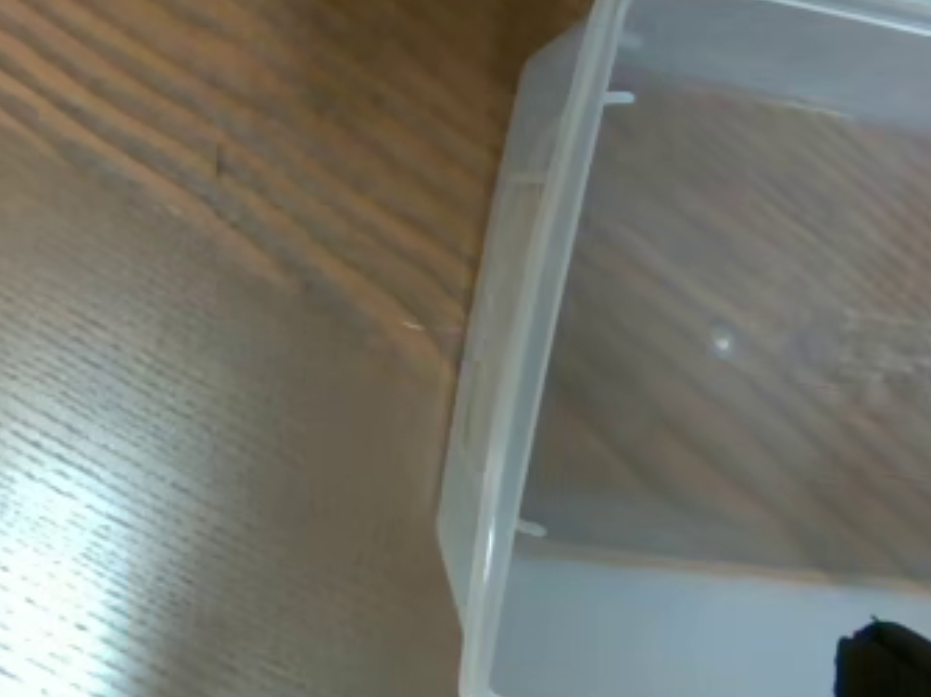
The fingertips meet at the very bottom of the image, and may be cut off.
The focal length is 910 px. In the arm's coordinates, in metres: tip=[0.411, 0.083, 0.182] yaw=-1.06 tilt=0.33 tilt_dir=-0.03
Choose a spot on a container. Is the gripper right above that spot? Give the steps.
Container: pixel (874, 381)
Spot straight below the gripper: (290, 354)
Offset right in the image: about 0.202 m
Offset up in the image: about -0.014 m
Image right, in the arm's axes = (cos(yaw), sin(yaw)) = (cos(-1.06), sin(-1.06)) = (0.489, -0.872)
Image up, in the arm's axes = (-sin(yaw), cos(yaw)) = (0.872, 0.489)
Move = offset right * image right + offset up * image up = 0.202 * (0.489, -0.872) + (-0.014) * (0.872, 0.489) = (0.087, -0.183) m
New position = tip + move = (0.411, 0.083) + (0.087, -0.183) = (0.498, -0.100) m
Distance to move = sqrt(0.087^2 + (-0.183)^2) = 0.203 m
Lined up (within 0.02 m)? 0.203 >= 0.02, so no
